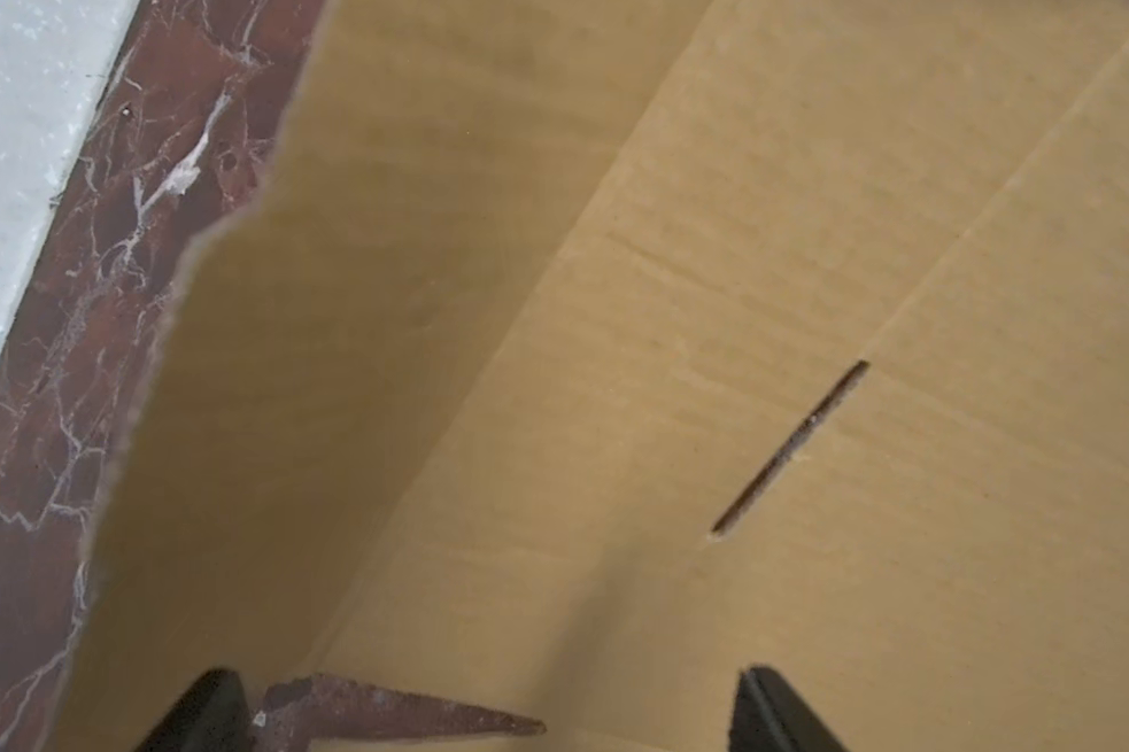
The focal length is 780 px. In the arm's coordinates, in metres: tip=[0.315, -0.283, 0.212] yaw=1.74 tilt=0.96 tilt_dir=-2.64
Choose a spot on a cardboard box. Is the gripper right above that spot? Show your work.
Cardboard box: pixel (743, 148)
Where the gripper would land: (658, 675)
Error right in the picture: about 0.039 m
Error up in the picture: about 0.066 m
Picture right, in the arm's axes = (cos(yaw), sin(yaw)) = (cos(1.74), sin(1.74)) = (-0.168, 0.986)
Picture up, in the arm's axes = (-sin(yaw), cos(yaw)) = (-0.986, -0.168)
Move = error right * picture right + error up * picture up = 0.039 * (-0.168, 0.986) + 0.066 * (-0.986, -0.168) = (-0.072, 0.027) m
Goal = tip + move = (0.315, -0.283) + (-0.072, 0.027) = (0.243, -0.256) m
Distance to move = sqrt((-0.072)^2 + 0.027^2) = 0.077 m
Lined up (within 0.02 m)? 0.077 >= 0.02, so no
